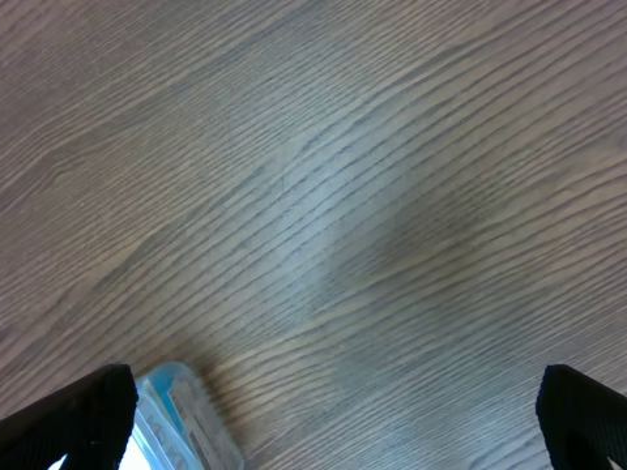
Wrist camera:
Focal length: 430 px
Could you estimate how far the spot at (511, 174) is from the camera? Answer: about 12.1in
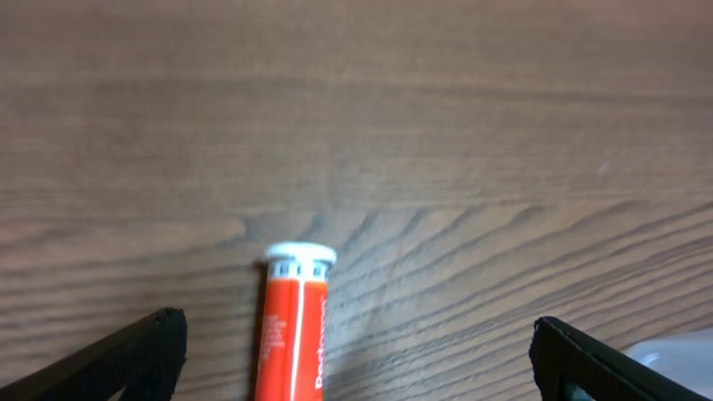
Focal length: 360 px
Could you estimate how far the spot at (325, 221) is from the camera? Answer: about 7.7in
